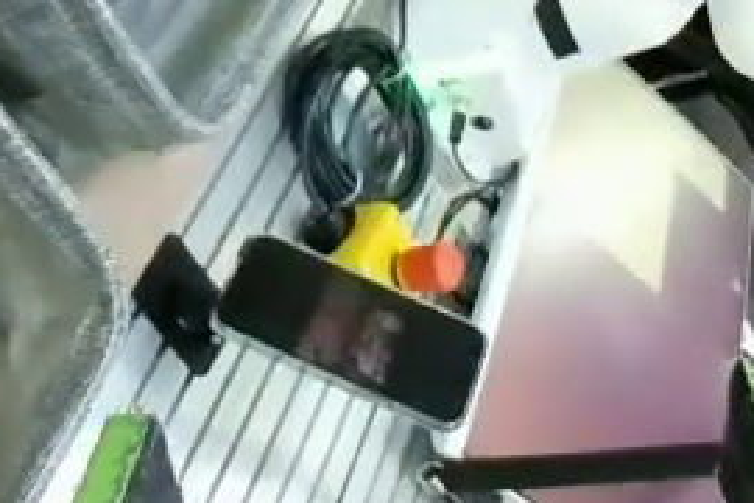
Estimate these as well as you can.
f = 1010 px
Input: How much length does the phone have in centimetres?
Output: 15.9 cm
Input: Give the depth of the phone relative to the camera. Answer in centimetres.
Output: 59.1 cm
